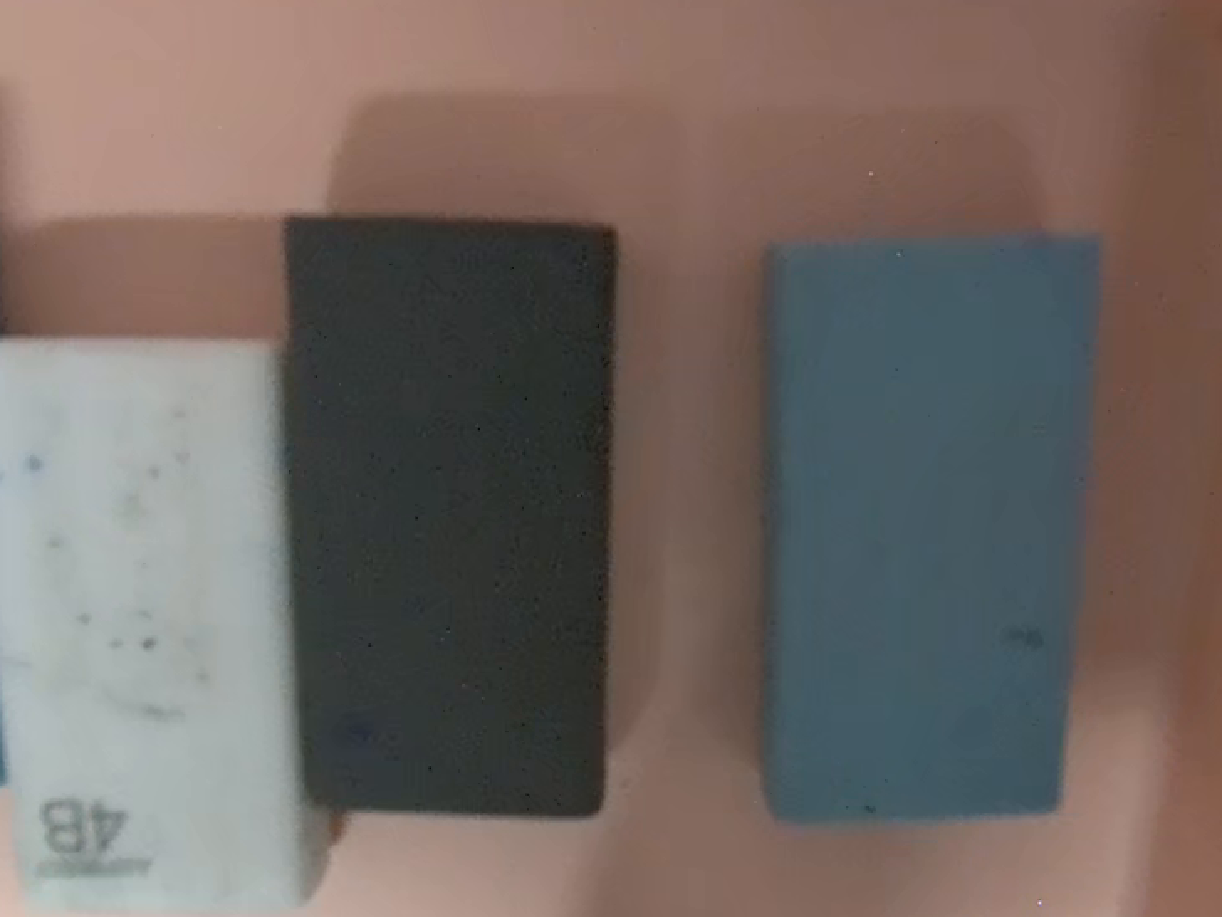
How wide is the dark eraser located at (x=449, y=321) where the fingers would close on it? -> 2.5 cm
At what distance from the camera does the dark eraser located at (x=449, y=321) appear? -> 8.5 cm
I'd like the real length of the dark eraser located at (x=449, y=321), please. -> 4.5 cm
